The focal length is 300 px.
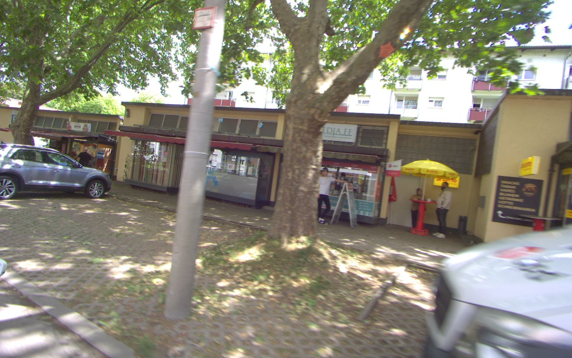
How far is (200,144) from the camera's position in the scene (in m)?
2.96

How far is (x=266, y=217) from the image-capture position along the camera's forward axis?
9.96m

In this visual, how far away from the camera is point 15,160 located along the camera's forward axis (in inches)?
344

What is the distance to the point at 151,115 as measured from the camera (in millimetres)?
15643

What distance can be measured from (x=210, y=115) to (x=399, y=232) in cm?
866

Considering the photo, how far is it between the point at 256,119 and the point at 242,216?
521cm

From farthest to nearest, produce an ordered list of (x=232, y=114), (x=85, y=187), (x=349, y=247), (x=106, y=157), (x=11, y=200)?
(x=106, y=157) > (x=232, y=114) > (x=85, y=187) > (x=11, y=200) > (x=349, y=247)

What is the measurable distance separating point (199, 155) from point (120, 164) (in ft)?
49.7

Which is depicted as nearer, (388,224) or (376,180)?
(376,180)

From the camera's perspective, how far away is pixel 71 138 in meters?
17.1

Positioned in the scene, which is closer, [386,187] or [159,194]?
[386,187]

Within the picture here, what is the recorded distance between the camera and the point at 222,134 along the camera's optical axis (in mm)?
12734

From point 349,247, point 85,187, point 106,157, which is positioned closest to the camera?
point 349,247

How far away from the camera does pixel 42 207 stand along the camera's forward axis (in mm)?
8312

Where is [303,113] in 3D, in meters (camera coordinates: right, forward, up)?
(0.31, 5.12, 1.08)

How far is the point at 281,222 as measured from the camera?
5.39 m

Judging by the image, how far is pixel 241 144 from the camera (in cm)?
1214

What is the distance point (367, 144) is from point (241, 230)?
6.14m

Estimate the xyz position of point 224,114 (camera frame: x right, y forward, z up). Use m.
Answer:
(-2.84, 13.93, 2.89)

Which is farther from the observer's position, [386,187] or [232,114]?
[232,114]

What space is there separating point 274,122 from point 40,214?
860 cm

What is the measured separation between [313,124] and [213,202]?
348 inches

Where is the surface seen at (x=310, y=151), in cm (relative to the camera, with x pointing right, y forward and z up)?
(44, 529, 46)
